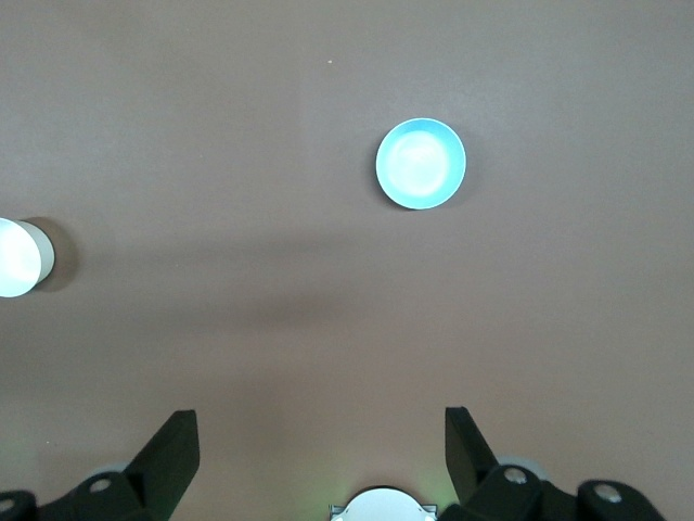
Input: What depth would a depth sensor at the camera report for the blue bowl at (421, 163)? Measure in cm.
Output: The photo places the blue bowl at (421, 163) at a depth of 60.3 centimetres.
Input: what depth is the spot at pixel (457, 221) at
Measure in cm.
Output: By my estimate, the spot at pixel (457, 221) is 62.6 centimetres from the camera.
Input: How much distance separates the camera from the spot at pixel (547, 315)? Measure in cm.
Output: The depth of the spot at pixel (547, 315) is 64.9 centimetres.
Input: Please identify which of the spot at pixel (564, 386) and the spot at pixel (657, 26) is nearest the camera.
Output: From the camera's viewpoint, the closer of the spot at pixel (564, 386) and the spot at pixel (657, 26) is the spot at pixel (657, 26).
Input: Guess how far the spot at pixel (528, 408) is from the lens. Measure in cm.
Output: The spot at pixel (528, 408) sits 68.4 centimetres from the camera.
